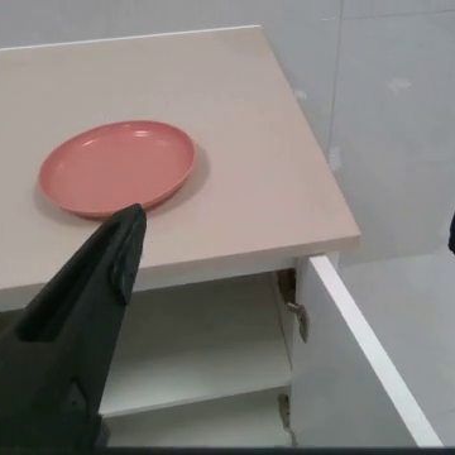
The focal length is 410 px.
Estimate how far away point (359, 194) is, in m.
1.176
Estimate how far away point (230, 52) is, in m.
0.680
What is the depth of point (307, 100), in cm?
94.1
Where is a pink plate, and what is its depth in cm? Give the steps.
Position in the image: (120, 166)
Edge pixels: (40, 182), (194, 155)
Apparent size = √((194 - 40)² + (182 - 155)²) = 156 px
Real size ≈ 16.4 cm
Distance = focal length · real size / apparent size = 410 · 16.4 / 156 = 43.1 cm
